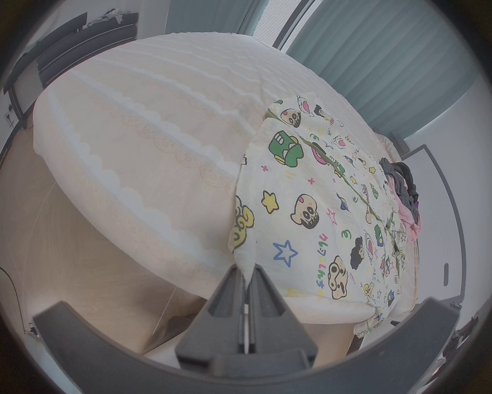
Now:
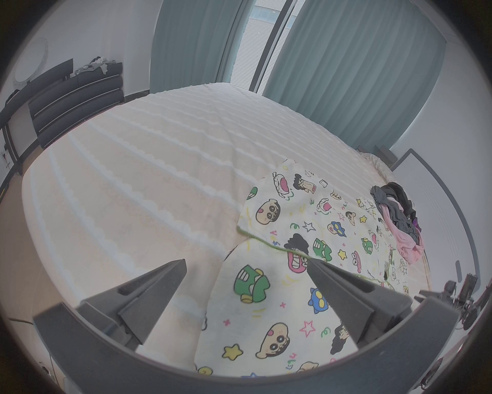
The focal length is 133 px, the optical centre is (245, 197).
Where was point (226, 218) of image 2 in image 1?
[254, 110]
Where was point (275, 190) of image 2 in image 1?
[298, 106]
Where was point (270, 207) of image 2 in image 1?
[293, 114]
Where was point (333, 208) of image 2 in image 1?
[347, 147]
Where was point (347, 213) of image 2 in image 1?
[359, 159]
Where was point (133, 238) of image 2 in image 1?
[163, 103]
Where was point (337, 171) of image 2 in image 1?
[352, 130]
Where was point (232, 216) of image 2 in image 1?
[260, 111]
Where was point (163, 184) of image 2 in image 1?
[197, 78]
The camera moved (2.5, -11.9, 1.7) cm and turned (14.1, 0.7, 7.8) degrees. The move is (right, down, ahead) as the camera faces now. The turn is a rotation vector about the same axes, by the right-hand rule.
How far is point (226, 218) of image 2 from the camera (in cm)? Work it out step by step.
Match in image 1: (254, 110)
Lens distortion: too large to triangulate
Depth by eye ≈ 19.8 cm
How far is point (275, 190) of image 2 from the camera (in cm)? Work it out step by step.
Match in image 1: (298, 106)
Lens distortion: too large to triangulate
Depth by eye ≈ 24.8 cm
